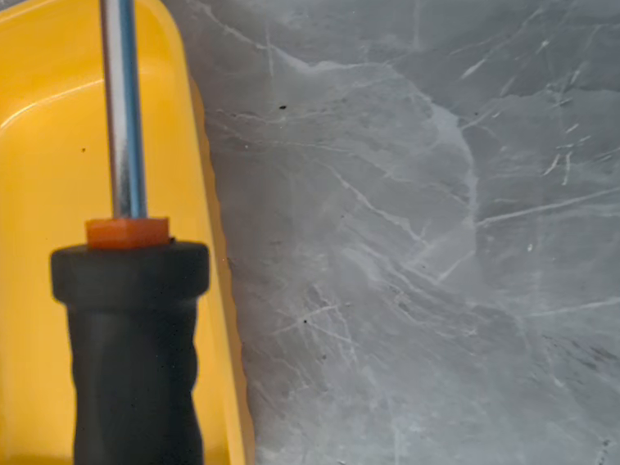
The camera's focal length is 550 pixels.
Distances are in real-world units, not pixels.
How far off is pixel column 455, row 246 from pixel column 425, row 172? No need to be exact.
3 cm
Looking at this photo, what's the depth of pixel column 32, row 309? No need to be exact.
28 cm
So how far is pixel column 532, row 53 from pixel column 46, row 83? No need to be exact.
24 cm
